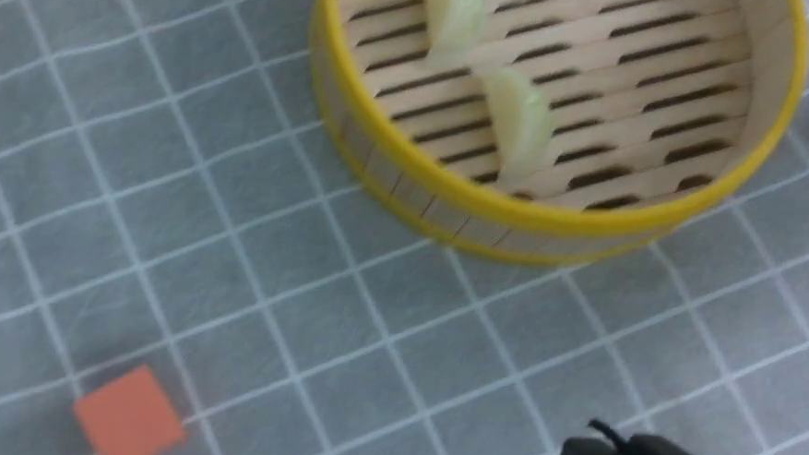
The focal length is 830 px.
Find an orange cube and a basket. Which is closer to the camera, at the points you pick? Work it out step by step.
Orange cube: pixel (126, 416), depth: about 35.1 cm
Basket: pixel (656, 38), depth: about 41.1 cm
Compare the depths: 35.1 < 41.1
Answer: orange cube
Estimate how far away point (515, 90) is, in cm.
38.0
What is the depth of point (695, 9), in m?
0.416
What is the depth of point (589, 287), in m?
0.407
